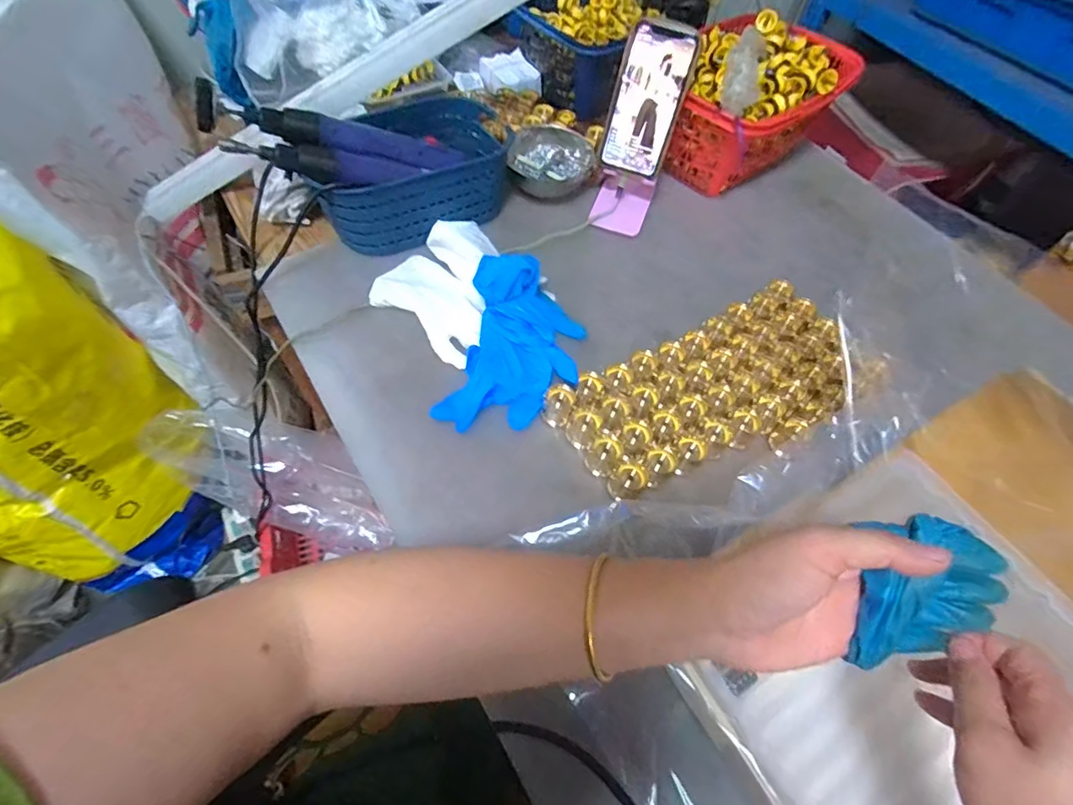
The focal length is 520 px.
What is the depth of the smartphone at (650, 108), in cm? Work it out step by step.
Edge pixels: (671, 20), (628, 173)
Real size across the view ~ 18.0 cm
Size in the image = sqrt((671 - 628)**2 + (173 - 20)**2) = 159 px
Distance from the camera = focal length * real size / size in the image = 520 * 18.0 / 159 = 58.9 cm
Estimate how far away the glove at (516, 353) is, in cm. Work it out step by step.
Edge pixels: (522, 254), (464, 432)
Real size across the view ~ 18.1 cm
Size in the image = sqrt((522 - 464)**2 + (432 - 254)**2) = 187 px
Distance from the camera = focal length * real size / size in the image = 520 * 18.1 / 187 = 50.3 cm
